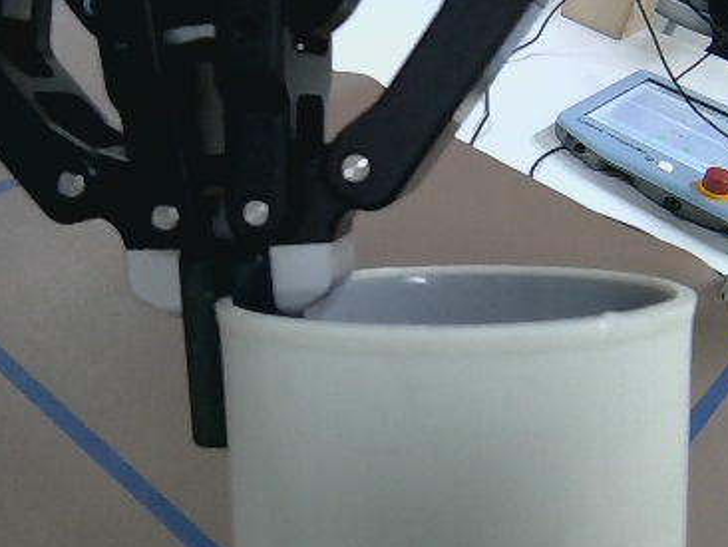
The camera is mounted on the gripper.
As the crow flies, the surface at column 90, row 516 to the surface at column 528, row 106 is 75.6 cm.
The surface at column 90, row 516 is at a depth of 39.1 cm.
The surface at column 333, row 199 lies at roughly 15.8 cm from the camera.
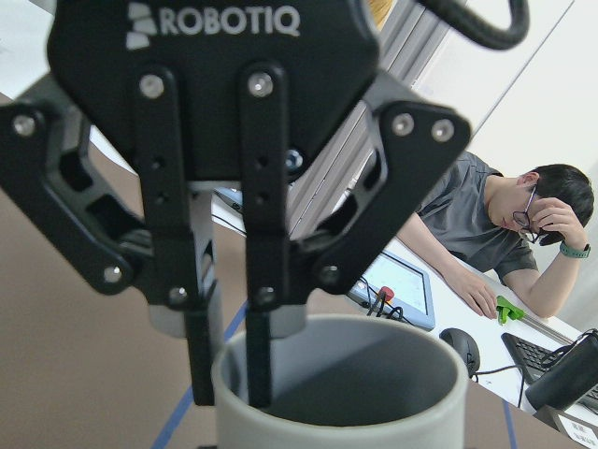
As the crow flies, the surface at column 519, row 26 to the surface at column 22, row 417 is 39.8 cm.
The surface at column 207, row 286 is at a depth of 13.2 cm.
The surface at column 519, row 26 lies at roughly 11.4 cm from the camera.
